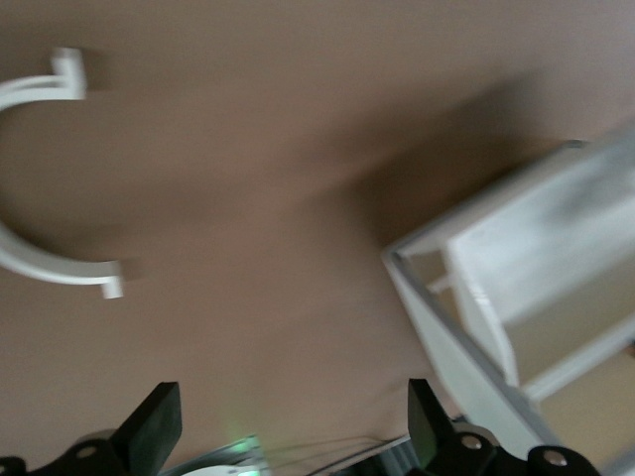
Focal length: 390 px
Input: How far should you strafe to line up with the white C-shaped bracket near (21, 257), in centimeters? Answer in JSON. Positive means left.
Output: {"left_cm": 22}
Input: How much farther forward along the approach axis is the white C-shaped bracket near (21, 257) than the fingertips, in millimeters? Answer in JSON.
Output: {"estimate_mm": 138}
